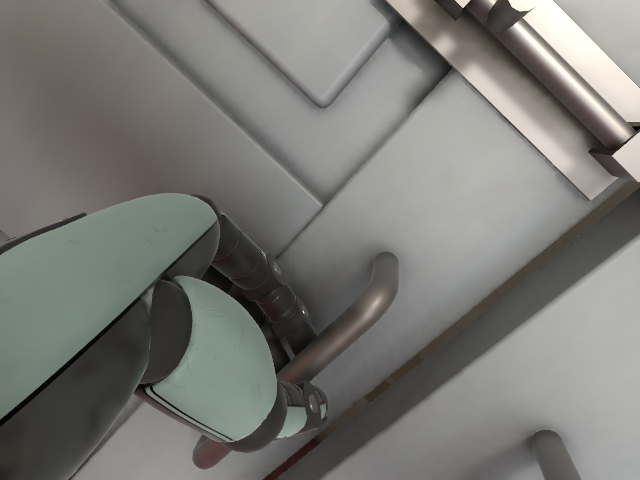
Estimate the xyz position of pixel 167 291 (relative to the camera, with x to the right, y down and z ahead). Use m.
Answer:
(-0.032, 0.011, 0.087)

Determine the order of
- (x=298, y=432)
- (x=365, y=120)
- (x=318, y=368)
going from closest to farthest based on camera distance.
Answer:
(x=298, y=432) → (x=318, y=368) → (x=365, y=120)

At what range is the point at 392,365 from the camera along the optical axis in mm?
211

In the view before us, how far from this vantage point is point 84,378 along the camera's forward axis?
0.201 ft

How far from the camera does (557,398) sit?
0.536ft

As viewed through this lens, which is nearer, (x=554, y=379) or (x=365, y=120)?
(x=554, y=379)

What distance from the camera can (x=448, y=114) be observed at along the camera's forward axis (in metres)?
0.17

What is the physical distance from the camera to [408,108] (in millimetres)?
185

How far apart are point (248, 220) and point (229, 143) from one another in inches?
1.49

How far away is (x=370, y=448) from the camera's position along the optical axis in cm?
18.8

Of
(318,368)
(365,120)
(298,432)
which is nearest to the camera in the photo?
(298,432)

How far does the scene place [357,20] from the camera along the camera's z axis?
0.571ft

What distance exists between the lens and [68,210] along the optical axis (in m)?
0.22

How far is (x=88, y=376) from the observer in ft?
0.20

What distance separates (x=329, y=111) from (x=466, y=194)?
7.3cm

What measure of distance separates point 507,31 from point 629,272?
9.6 cm

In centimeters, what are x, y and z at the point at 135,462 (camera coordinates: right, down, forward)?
(-11.8, 14.2, 26.2)

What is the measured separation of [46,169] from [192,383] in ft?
0.61

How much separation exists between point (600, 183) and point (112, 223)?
0.18m

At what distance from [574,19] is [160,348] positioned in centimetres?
18.3

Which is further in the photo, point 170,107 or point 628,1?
point 170,107

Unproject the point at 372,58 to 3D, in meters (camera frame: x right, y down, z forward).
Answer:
(0.023, -0.081, 0.183)

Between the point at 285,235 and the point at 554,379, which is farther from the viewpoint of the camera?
the point at 285,235
